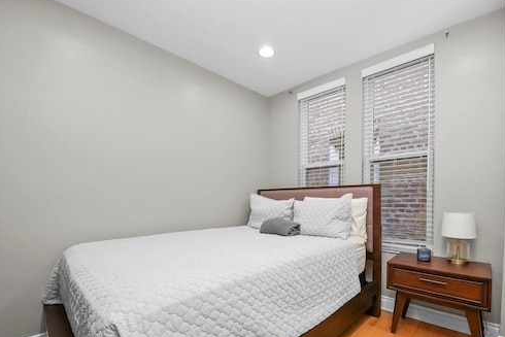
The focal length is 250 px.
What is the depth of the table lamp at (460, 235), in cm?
187.0
